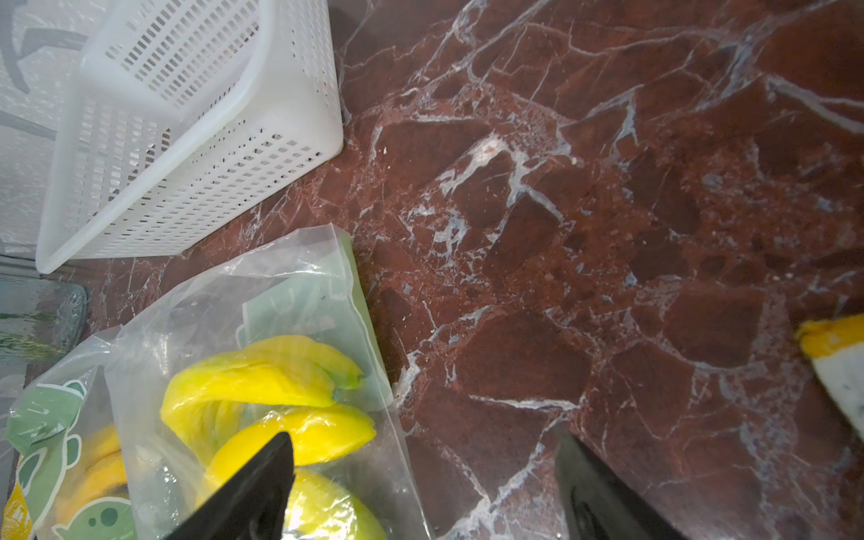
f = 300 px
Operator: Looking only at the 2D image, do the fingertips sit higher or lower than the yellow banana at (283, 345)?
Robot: lower
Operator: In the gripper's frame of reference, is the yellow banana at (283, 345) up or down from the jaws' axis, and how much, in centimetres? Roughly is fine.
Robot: 5 down
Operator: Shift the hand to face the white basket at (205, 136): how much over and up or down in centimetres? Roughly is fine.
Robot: 13 left / 8 up
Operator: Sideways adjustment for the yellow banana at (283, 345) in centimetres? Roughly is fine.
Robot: 10 left
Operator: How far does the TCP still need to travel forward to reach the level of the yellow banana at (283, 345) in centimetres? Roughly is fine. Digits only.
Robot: 10
